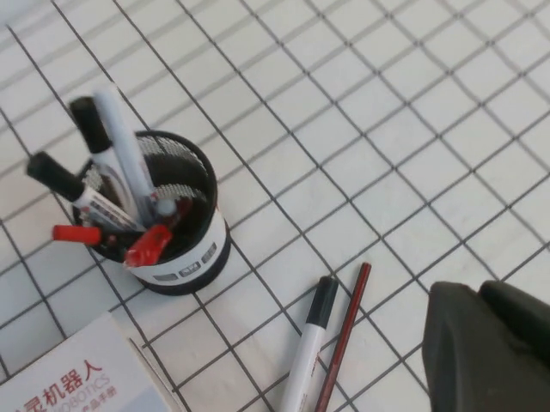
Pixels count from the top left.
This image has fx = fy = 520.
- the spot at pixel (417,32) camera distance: 47.7 cm
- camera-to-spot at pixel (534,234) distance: 39.9 cm
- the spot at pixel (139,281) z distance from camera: 40.7 cm
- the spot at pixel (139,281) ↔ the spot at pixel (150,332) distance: 4.1 cm
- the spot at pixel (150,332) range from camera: 39.3 cm
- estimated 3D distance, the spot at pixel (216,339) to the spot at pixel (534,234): 25.3 cm
